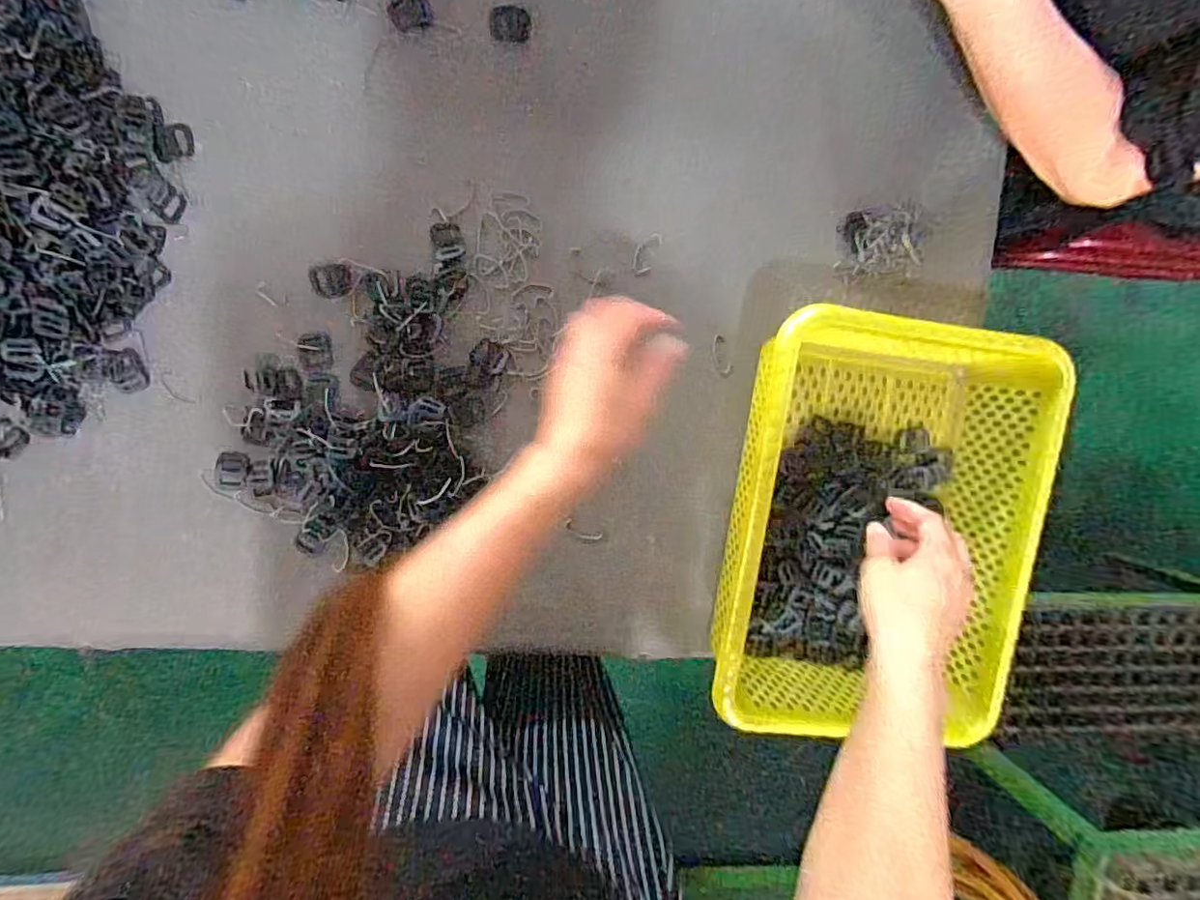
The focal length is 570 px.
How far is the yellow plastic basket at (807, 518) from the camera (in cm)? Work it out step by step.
Edge pixels: (910, 317), (835, 738)
Physical span ≈ 38.0 cm
Span in the image = √((910 − 835)² + (738 − 317)²) = 428 px
Depth = focal length × physical span ÷ span in the image = 570 × 38.0 ÷ 428 = 50.6 cm
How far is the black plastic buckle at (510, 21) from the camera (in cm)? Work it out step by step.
Edge pixels: (488, 24), (532, 24)
Physical span ≈ 3.7 cm
Span in the image = 532 − 488 = 44 px
Depth = focal length × physical span ÷ span in the image = 570 × 3.7 ÷ 44 = 47.9 cm
